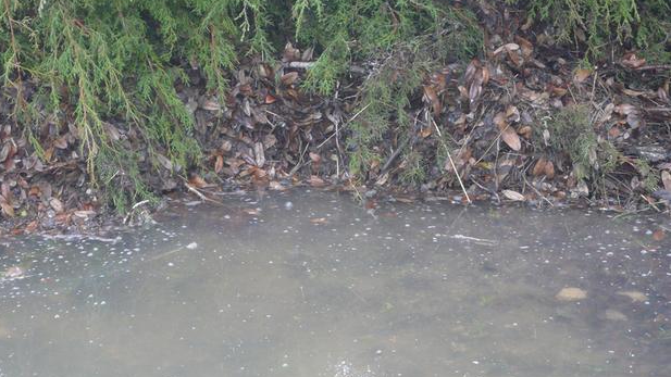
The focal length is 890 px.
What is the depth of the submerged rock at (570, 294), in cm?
407.4
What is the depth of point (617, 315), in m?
3.887
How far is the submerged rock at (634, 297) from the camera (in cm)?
404.3
